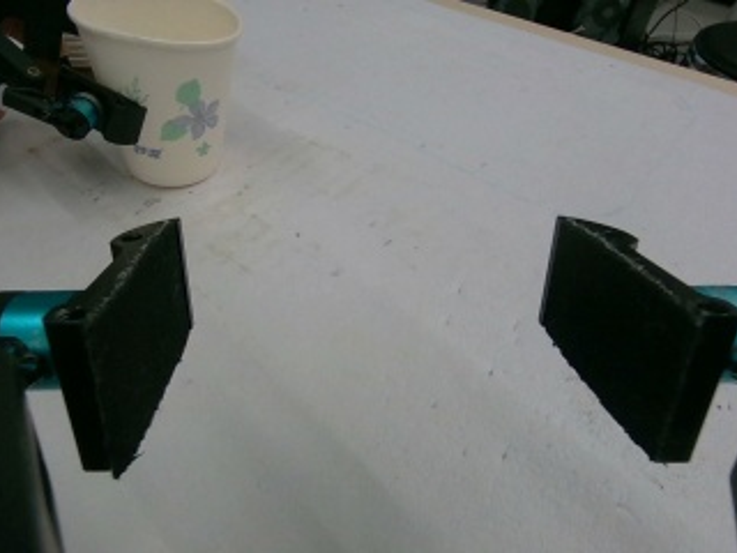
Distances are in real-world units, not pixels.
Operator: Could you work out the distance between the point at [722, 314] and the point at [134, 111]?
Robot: roughly 23.2 centimeters
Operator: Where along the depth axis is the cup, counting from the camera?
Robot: roughly 23.0 centimeters
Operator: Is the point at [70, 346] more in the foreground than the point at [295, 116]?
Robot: yep
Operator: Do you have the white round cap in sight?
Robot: nope
